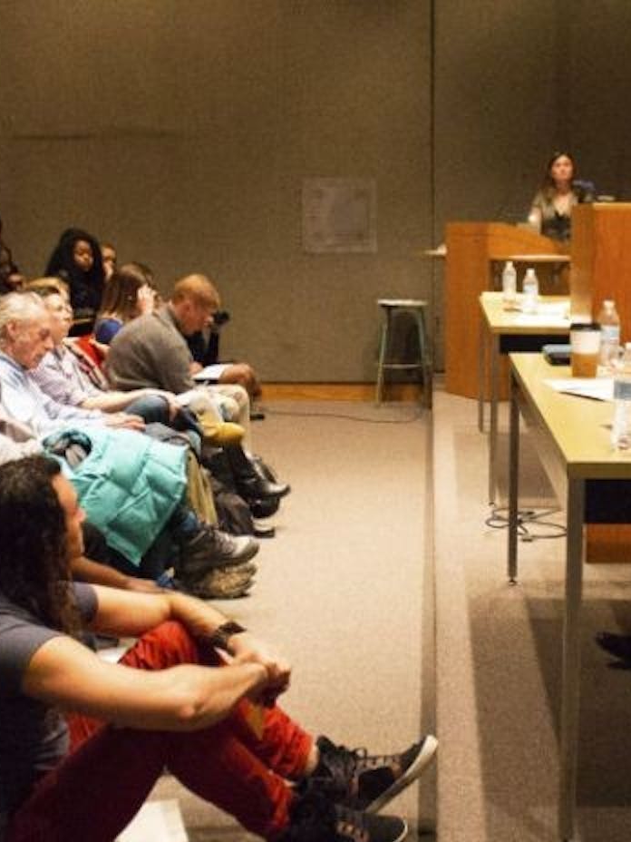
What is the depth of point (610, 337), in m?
3.78
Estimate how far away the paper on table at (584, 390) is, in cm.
351.2
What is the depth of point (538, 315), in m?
5.93
